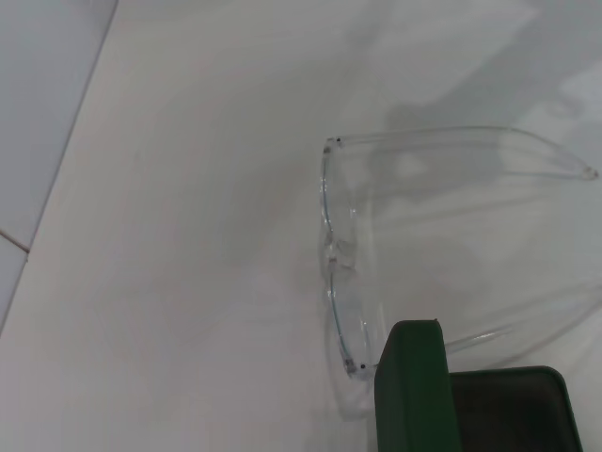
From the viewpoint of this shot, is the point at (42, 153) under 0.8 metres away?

Yep

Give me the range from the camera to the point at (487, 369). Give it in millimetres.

281

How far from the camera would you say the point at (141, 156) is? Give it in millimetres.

472

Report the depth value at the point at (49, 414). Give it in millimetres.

369

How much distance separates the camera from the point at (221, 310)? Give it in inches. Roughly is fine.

14

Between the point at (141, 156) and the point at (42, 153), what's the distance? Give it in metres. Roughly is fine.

0.08

